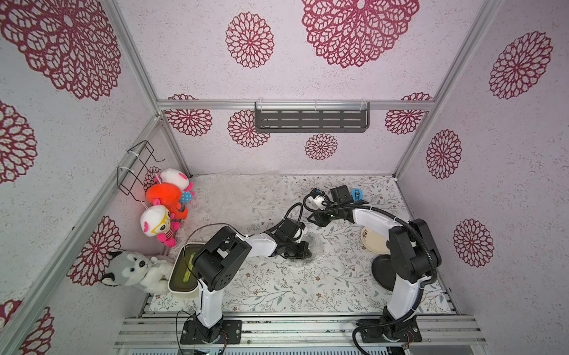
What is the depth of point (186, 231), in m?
1.016
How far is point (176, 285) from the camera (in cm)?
80.0
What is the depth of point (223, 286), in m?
0.526
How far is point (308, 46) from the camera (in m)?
0.796
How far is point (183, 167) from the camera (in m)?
1.202
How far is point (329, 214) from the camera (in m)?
0.848
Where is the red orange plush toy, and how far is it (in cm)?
(166, 194), 89.8 cm
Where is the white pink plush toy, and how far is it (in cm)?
(176, 177), 96.1 cm
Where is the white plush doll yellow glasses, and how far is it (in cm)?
(155, 220), 81.4 cm
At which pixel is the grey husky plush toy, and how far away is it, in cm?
(151, 275), 77.2 cm
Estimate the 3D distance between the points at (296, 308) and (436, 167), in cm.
85.2
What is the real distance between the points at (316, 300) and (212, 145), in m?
0.867
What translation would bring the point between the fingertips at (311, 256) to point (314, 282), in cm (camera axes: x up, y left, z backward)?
-8.9, -0.8, 5.6
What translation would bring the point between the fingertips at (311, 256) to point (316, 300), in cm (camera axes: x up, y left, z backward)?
-13.7, -0.8, 9.6
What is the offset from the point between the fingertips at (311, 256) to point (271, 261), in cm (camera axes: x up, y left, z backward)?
-2.1, 16.8, -0.3
